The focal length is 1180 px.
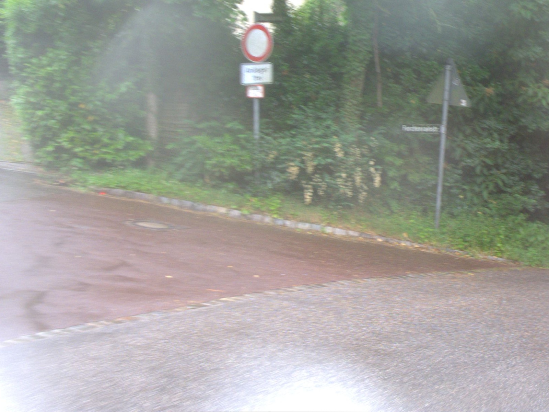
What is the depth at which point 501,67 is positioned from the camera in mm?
19806

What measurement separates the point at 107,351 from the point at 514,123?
41.2 feet

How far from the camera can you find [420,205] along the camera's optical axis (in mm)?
19596

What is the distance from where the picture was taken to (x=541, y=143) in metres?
20.7

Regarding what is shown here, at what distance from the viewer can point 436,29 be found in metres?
19.7

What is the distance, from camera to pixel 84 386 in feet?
25.0

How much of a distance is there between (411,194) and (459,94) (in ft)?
6.49

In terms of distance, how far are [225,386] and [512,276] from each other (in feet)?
32.0

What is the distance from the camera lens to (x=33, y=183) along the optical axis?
60.3ft

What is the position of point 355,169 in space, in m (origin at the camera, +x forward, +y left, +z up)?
(18.26, -1.25, 0.57)

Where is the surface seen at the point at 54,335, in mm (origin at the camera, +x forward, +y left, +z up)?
(9515, 1782, -1041)

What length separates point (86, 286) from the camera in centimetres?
1165

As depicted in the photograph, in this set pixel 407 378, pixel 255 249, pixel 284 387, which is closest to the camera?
pixel 284 387

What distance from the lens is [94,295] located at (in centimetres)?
1119

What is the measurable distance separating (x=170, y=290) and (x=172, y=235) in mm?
3458

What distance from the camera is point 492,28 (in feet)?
63.1

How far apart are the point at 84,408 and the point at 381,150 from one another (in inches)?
500

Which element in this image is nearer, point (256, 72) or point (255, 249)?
point (255, 249)

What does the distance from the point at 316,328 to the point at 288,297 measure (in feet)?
5.34

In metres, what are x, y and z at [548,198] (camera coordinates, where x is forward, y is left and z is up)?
(20.27, -4.72, 0.13)

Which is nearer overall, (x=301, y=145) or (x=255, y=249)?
(x=255, y=249)

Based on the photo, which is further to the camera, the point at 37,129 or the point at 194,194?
the point at 37,129

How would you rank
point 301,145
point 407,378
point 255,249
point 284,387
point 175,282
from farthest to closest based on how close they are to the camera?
1. point 301,145
2. point 255,249
3. point 175,282
4. point 407,378
5. point 284,387
